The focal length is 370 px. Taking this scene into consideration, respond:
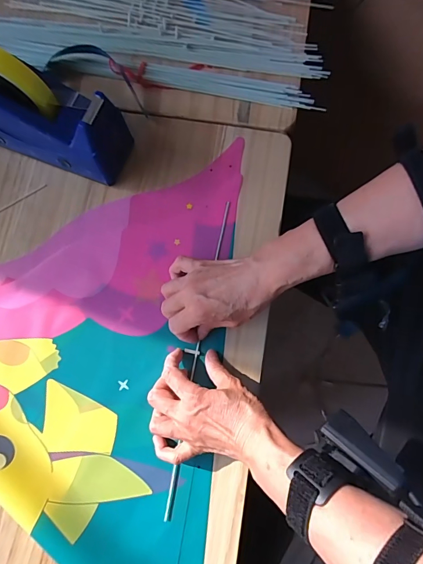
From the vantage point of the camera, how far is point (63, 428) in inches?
15.55

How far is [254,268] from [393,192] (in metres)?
0.128

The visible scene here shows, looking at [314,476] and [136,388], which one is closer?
[314,476]

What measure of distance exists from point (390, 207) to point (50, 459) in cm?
41.1

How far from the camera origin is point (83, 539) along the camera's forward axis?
0.355 meters

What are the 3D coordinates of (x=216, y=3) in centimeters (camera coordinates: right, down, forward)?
(0.7, -38.7, 52.3)

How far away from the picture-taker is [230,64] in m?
0.500

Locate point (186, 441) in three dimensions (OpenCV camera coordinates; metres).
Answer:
(-0.025, 0.161, 0.363)

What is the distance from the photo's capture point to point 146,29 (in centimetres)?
51.1

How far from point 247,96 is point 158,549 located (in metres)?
0.534

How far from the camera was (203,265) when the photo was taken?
1.252 ft

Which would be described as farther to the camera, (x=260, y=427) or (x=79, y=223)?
(x=79, y=223)

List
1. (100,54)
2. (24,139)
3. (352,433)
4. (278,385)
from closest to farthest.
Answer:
(352,433) → (24,139) → (100,54) → (278,385)

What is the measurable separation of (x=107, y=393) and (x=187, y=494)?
0.137m

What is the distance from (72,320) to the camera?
422 mm

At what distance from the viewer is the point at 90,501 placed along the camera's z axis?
37.4 cm

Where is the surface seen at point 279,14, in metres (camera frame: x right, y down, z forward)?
(0.094, -0.368, 0.519)

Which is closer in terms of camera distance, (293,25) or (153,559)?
(153,559)

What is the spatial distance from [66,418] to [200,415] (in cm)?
16.2

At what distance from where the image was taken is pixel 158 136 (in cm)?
48.8

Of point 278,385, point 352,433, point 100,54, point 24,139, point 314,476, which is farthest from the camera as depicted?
point 278,385

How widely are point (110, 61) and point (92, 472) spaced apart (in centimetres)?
49.1

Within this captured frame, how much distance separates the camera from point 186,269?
40.3 cm
